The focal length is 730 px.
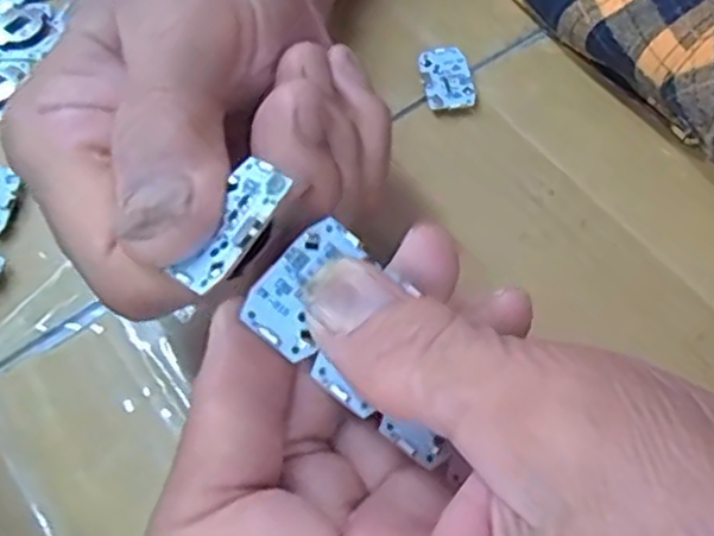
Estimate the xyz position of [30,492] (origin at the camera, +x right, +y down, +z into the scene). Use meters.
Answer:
(-0.084, 0.060, 0.219)

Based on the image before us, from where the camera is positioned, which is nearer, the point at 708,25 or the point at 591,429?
the point at 591,429

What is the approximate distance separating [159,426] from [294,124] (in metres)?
0.10

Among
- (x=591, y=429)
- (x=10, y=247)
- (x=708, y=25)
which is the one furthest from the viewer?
(x=10, y=247)

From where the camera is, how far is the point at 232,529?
0.13 metres

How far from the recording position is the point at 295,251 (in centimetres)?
16.1

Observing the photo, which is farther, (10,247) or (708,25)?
(10,247)

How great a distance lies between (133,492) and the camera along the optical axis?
0.711 feet

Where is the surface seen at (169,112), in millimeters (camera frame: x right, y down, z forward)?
(-37, -33, 164)

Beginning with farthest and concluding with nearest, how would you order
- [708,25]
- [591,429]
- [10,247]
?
[10,247], [708,25], [591,429]

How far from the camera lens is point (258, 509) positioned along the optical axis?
0.13 meters

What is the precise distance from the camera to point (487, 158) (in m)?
0.26

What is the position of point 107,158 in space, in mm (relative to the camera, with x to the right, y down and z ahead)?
(-52, -24, 174)

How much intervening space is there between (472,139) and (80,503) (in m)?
0.17

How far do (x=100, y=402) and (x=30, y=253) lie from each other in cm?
6.1

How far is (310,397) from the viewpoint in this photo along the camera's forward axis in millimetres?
158

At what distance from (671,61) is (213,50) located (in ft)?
0.45

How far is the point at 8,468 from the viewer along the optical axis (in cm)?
22.5

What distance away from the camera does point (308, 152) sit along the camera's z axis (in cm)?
17.7

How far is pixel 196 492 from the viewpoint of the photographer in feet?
0.43

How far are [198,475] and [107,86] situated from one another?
0.09 meters

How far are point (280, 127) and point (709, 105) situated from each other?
130 millimetres
